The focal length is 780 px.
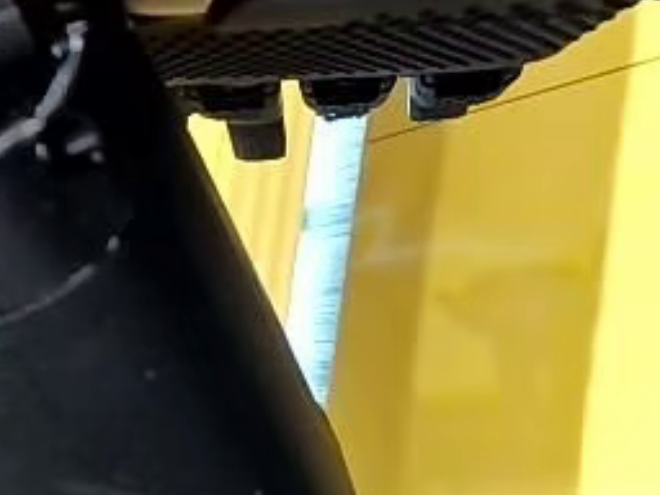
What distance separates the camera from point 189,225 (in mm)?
61

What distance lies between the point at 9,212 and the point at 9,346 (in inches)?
0.41

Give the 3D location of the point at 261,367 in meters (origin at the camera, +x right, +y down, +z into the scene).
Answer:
(-0.006, 0.010, 0.067)

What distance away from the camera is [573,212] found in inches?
25.91

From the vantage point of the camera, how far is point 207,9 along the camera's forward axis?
63 millimetres

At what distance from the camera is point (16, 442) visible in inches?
2.33

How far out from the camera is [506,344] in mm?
686

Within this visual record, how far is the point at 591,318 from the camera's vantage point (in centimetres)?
62.6

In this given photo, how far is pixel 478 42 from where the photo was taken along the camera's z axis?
8.3 cm

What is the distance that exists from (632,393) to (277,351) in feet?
1.871

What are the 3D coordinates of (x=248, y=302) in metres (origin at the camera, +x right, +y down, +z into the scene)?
(-0.007, 0.005, 0.067)

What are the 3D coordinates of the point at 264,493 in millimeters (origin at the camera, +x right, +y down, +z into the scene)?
(-6, 22, 68)

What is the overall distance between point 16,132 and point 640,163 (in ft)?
2.051

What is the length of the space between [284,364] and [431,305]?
2.319 feet

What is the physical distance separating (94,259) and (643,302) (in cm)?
59.4

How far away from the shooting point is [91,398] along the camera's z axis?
0.194ft

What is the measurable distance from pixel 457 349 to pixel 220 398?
2.252 ft

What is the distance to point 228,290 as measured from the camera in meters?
0.064
